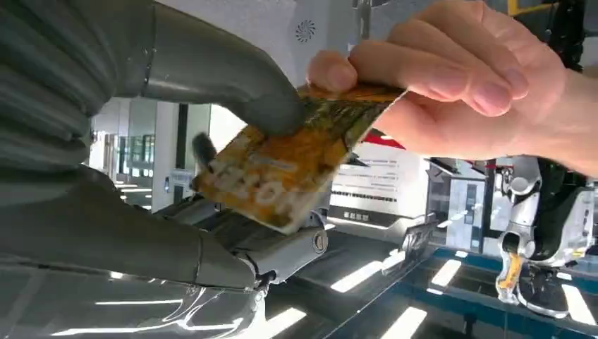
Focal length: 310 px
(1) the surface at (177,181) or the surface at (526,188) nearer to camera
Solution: surface at (526,188)
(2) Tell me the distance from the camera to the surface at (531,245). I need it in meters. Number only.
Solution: 1.40
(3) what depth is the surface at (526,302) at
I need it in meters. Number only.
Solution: 1.59
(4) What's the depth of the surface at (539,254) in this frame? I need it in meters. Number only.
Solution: 1.44
